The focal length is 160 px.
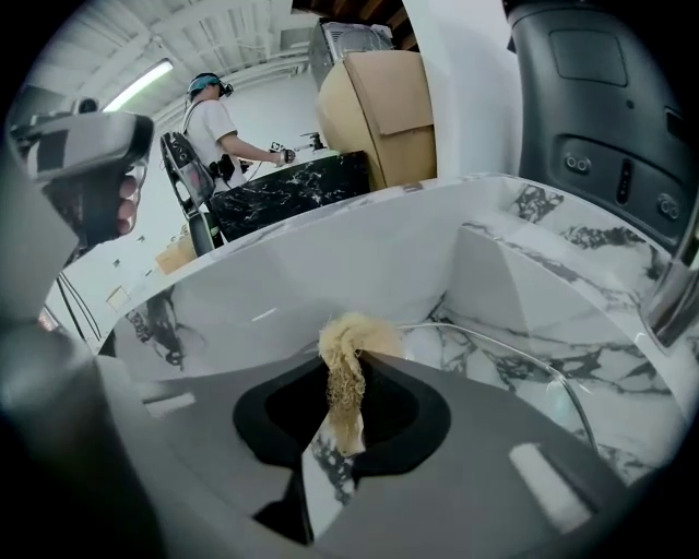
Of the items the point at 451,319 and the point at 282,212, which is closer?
the point at 451,319

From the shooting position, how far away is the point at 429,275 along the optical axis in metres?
0.159

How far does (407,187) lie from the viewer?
4.58 inches

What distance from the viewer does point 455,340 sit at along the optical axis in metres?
0.178

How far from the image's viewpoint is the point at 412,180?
0.497m

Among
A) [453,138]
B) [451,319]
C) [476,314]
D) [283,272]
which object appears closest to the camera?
[283,272]

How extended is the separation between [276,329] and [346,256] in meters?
0.081

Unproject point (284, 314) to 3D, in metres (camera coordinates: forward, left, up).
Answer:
(0.118, 0.048, -0.031)

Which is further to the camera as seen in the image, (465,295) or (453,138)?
(453,138)

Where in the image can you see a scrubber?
[353, 336]

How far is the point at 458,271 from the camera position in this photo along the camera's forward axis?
0.162 metres

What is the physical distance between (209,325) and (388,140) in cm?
56.6

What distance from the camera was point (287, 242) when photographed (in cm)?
9.2

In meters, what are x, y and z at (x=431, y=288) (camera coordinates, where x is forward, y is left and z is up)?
(0.174, -0.094, -0.017)

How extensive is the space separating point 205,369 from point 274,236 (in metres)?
0.157

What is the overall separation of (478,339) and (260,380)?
22.2 cm

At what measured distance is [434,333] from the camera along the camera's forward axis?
0.634 ft

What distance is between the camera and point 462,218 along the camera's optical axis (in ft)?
0.442
